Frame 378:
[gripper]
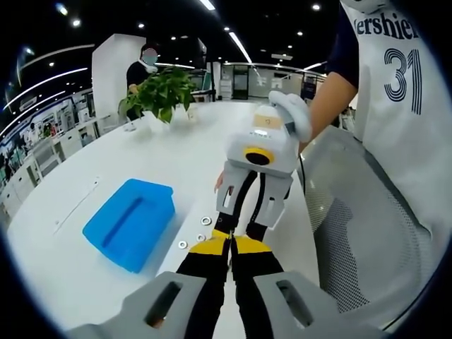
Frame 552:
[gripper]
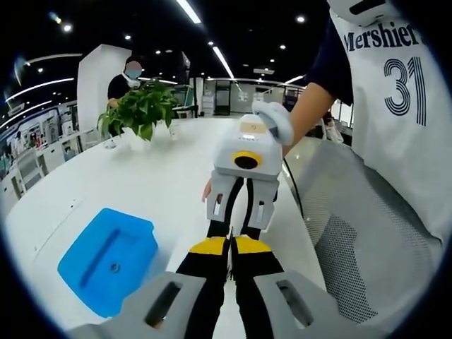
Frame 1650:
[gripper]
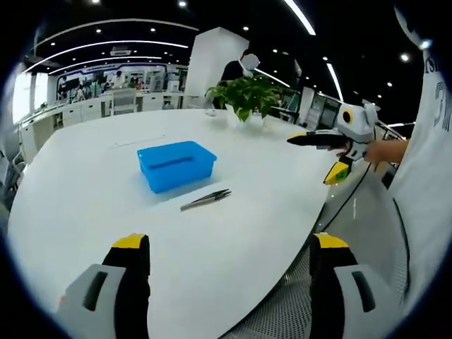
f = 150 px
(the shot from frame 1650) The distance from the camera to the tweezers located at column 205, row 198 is 295mm.
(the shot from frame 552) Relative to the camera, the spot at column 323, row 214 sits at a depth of 270mm.
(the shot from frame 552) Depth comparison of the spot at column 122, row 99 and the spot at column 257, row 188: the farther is the spot at column 122, row 99.
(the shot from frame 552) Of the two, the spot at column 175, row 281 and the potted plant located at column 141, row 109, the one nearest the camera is the spot at column 175, row 281.
